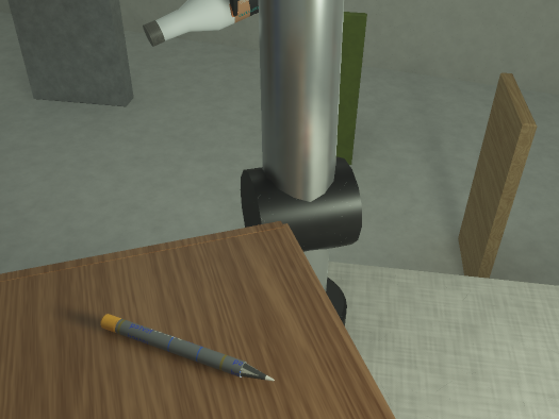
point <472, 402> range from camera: 59.3 centimetres
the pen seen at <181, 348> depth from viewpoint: 28.0 centimetres
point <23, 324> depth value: 30.0 centimetres
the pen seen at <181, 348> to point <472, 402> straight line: 42.4 centimetres
